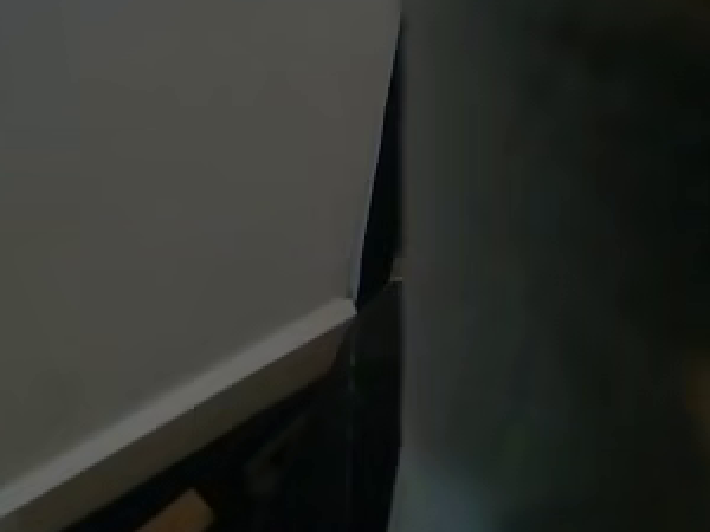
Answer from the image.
So how far away from us is point (237, 232) in this picture?

Around 62.6 centimeters.

In this image, is point (514, 507) over 4.5 centimeters away from the camera? (yes/no)

Yes.

I'd like to know the distance between point (576, 440) and point (147, 391).

Around 69.0 centimeters.

which of point (358, 27) and point (576, 440) does the camera see from farther away

Point (358, 27).

